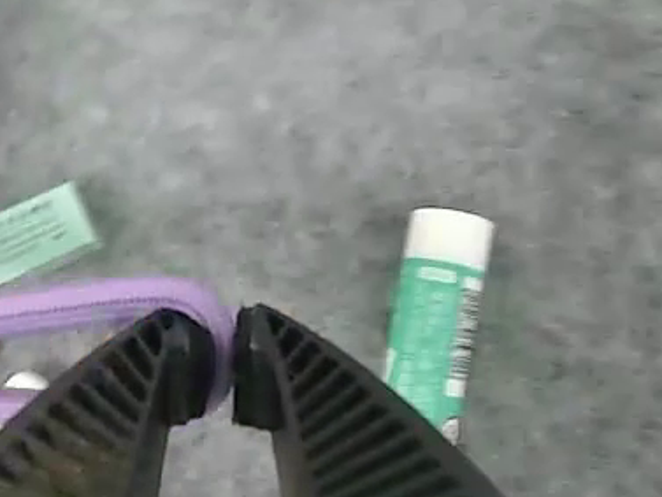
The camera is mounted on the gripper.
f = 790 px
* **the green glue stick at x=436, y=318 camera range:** 188 mm
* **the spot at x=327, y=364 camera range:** 115 mm
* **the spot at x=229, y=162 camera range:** 207 mm
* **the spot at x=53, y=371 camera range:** 196 mm
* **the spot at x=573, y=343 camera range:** 211 mm
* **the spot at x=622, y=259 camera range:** 215 mm
